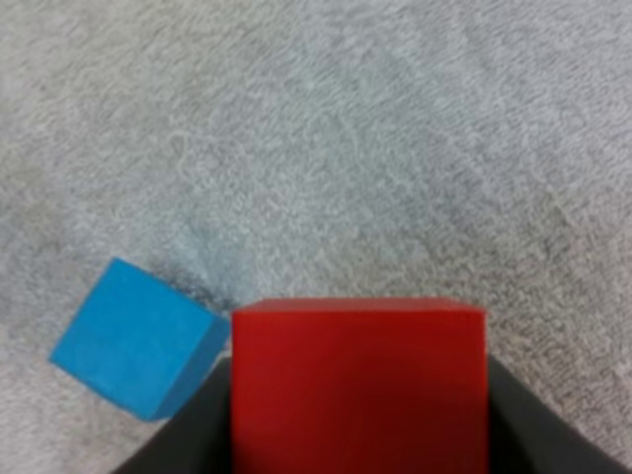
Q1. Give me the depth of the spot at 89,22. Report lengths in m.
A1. 0.245 m.

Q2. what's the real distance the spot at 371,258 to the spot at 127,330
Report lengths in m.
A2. 0.092 m.

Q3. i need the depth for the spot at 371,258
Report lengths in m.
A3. 0.230 m.

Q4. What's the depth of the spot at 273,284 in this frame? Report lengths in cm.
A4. 22.9 cm.

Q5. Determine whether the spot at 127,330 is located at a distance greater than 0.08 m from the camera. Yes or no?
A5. Yes.

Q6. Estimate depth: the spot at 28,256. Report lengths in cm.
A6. 23.0 cm.

